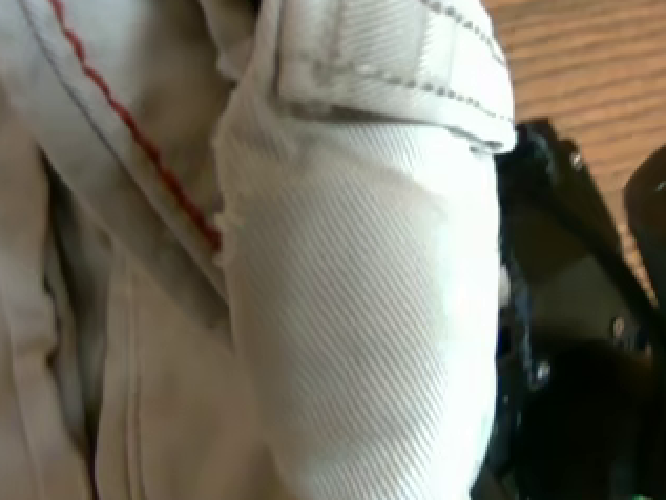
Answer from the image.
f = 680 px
(1) Find the distance between pixel (509, 232) and the camera. Round it. Say it as you would aloud.
Solution: nineteen centimetres
(2) is pixel (549, 450) closer than 10 centimetres to the camera
Solution: no
(3) distance from camera to pixel (515, 244)? Round it. Say it as you would aloud.
Solution: nineteen centimetres
(4) Estimate the camera's range to pixel (536, 112). Round it. Say it as you would aloud.
Solution: thirty-two centimetres
(5) What distance is there between pixel (604, 442) and pixel (515, 244)? Round it. Say it as you would aloud.
Solution: six centimetres
